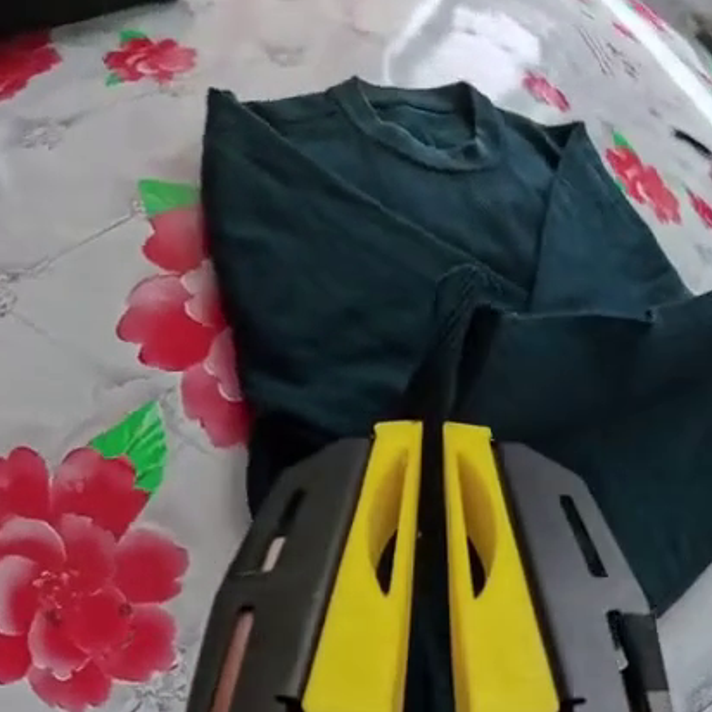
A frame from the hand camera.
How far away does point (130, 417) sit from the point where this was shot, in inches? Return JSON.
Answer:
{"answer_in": 9.2}
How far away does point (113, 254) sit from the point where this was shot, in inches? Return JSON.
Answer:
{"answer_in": 10.6}
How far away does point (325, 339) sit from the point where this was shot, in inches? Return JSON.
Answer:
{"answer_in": 10.5}
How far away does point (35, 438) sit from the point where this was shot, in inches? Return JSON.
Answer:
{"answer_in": 8.4}
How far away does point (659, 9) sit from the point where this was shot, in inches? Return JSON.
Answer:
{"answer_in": 51.0}
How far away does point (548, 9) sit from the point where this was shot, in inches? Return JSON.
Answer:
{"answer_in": 29.0}
